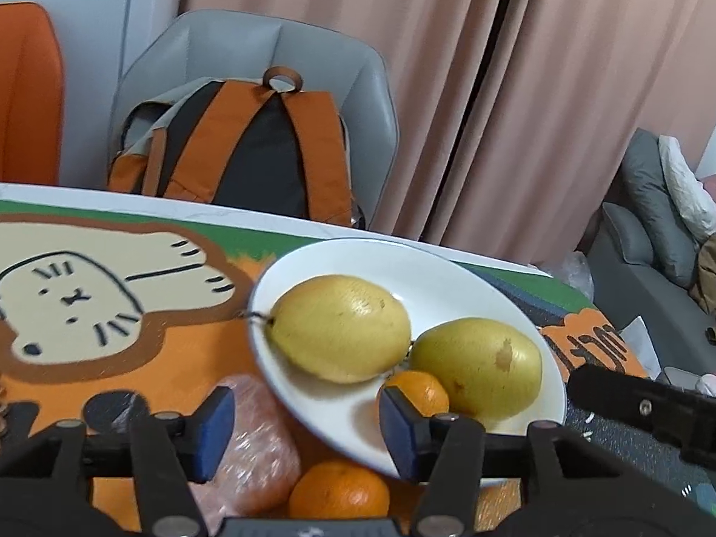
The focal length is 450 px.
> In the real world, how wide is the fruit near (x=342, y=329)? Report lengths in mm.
76 mm
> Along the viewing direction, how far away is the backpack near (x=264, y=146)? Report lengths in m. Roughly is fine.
0.62 m
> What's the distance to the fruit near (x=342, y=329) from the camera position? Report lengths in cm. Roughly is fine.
23 cm
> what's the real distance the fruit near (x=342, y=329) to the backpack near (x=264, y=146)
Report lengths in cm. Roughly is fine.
46 cm
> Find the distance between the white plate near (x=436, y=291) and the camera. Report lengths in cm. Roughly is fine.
33 cm
